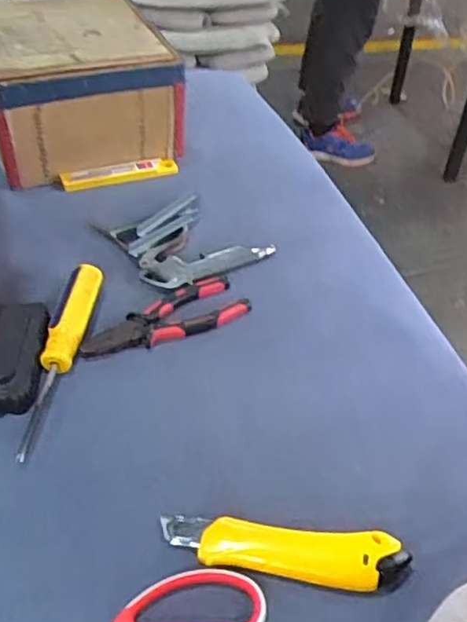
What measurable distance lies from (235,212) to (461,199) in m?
1.670

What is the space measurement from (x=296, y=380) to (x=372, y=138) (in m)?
2.034

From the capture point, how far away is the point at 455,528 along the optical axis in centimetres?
44.7

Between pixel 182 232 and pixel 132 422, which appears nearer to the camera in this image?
pixel 132 422

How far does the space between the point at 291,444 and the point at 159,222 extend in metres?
0.286

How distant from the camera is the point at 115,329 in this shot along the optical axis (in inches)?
21.66

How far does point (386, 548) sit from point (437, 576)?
3.9 cm

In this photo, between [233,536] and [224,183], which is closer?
[233,536]

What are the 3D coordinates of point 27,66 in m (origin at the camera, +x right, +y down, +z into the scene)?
(-0.209, -0.249, 0.645)

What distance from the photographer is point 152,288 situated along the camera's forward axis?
60.2 centimetres

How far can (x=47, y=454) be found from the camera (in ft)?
1.548

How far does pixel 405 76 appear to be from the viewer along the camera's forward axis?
2.655m

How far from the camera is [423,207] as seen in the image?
6.952 feet

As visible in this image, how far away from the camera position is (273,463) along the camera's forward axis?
492mm

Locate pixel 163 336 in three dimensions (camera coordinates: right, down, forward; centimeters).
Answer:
(-6.1, 2.2, 55.7)

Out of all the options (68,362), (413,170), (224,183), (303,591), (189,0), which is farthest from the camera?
(413,170)

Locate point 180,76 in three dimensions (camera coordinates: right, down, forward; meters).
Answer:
(-0.060, -0.267, 0.715)

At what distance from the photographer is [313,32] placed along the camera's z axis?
2.206 metres

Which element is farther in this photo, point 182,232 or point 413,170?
point 413,170

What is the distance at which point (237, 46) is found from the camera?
1673 millimetres

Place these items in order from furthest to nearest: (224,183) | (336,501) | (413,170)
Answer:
(413,170), (224,183), (336,501)

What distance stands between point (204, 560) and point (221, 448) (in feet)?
0.329

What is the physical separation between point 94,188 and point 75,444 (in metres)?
0.343
